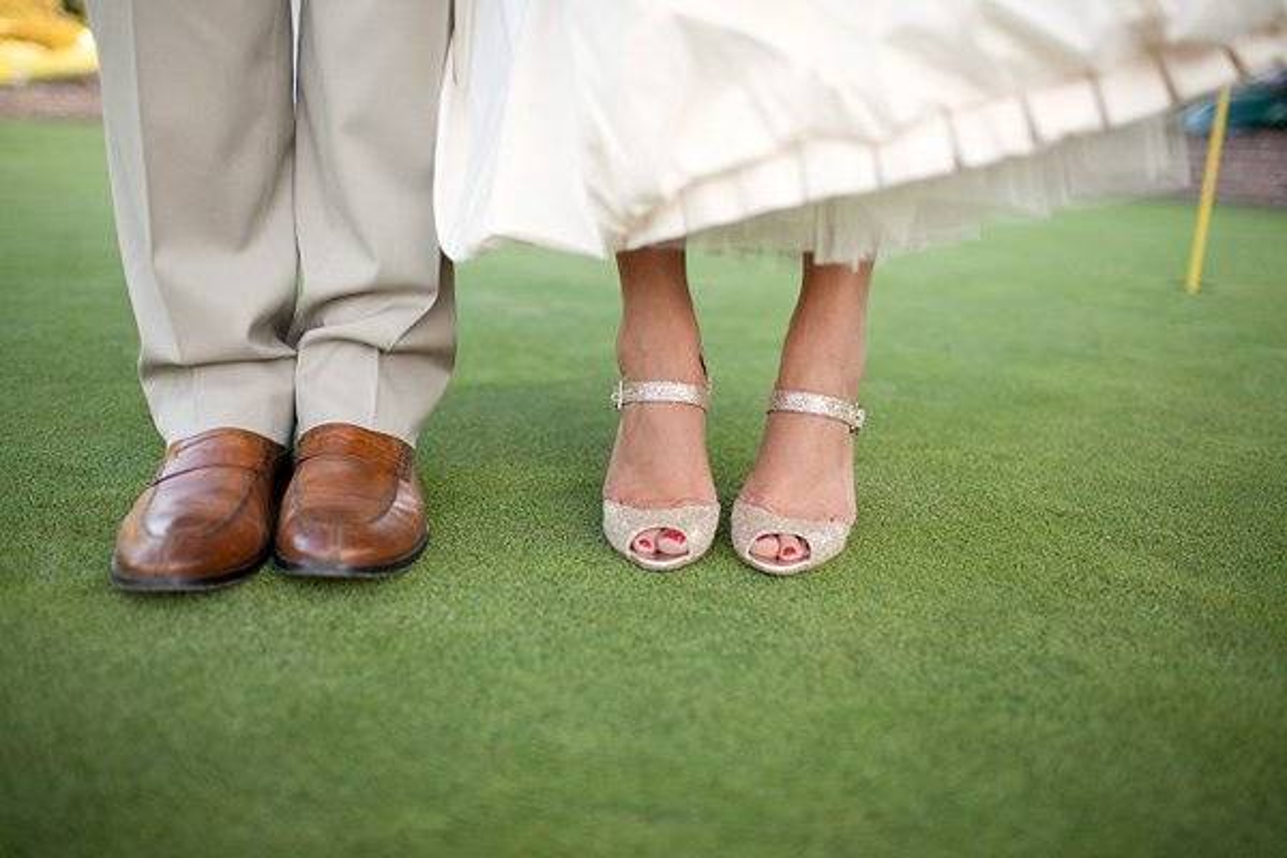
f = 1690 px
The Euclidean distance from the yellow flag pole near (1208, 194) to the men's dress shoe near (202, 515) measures one hundred eighty-nine centimetres.
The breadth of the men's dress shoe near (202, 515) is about ten centimetres.
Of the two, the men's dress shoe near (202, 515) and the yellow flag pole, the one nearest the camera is the men's dress shoe.
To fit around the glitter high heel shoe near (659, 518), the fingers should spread nine centimetres.
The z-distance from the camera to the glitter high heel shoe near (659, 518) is one hundred twenty-seven centimetres.
